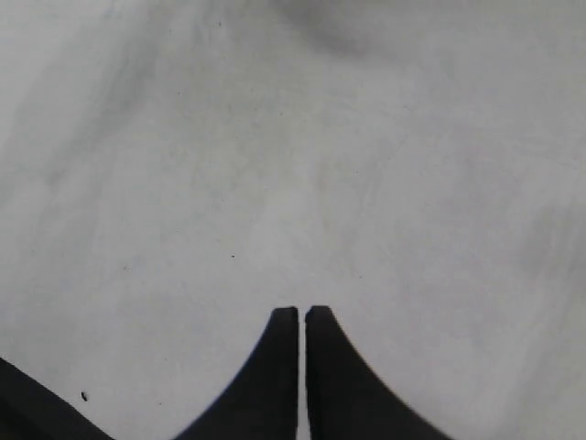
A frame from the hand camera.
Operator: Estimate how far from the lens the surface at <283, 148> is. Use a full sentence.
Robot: Judging by eye, the surface at <283, 148> is 33.8 centimetres from the camera.
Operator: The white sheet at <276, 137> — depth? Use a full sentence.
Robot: The white sheet at <276, 137> lies at roughly 34.1 centimetres from the camera.
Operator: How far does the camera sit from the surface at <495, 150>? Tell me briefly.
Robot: The depth at the surface at <495, 150> is 28.8 centimetres.
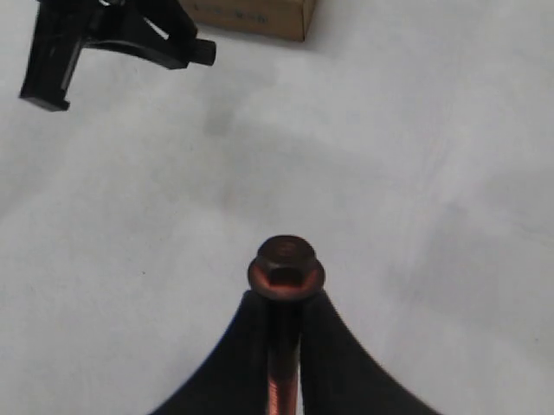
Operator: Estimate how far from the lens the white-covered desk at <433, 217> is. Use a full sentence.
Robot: Judging by eye, the white-covered desk at <433, 217> is 35.5 centimetres from the camera.
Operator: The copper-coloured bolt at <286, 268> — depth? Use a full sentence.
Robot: The copper-coloured bolt at <286, 268> lies at roughly 9.8 centimetres from the camera.
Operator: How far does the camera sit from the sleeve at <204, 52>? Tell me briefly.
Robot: The depth at the sleeve at <204, 52> is 27.5 centimetres.
